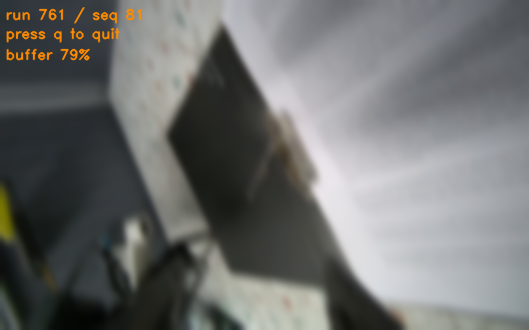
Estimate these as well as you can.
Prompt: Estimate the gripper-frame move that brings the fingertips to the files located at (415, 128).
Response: Right: 108 millimeters, up: 50 millimeters, forward: 56 millimeters

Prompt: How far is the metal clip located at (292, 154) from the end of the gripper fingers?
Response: 122 millimeters

